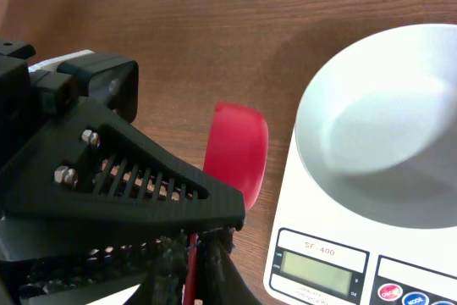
Is the scale at (370, 246) positioned to the left or right of the gripper in this frame? Answer in JSON.
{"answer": "right"}
How far to go forward till I'm level with the scale at (370, 246)? Report lengths in mm. Answer in JSON.
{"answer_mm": 85}
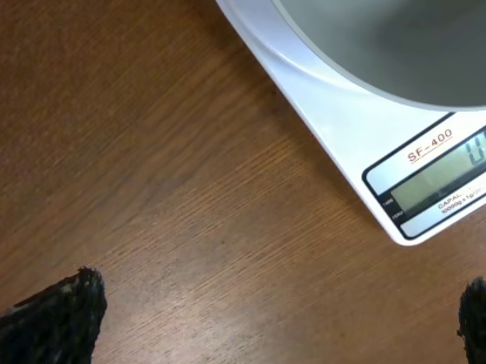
Is the scale at (427, 162) positioned to the left or right of the gripper in this frame? Answer in JSON.
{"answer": "right"}
How far to go forward till I'm level with the scale at (427, 162)? Report lengths in mm. Answer in JSON.
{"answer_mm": 91}
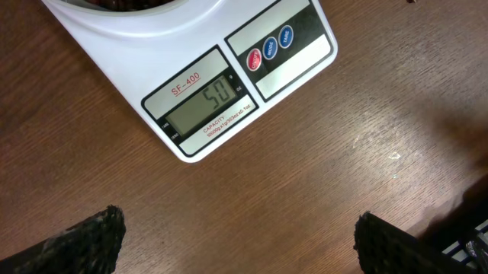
Is the scale at (203, 60) positioned to the left or right of the gripper in this frame? Answer in JSON.
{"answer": "left"}
How far to go forward till I'm level with the scale at (203, 60)? Report lengths in mm. Answer in JSON.
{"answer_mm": 109}
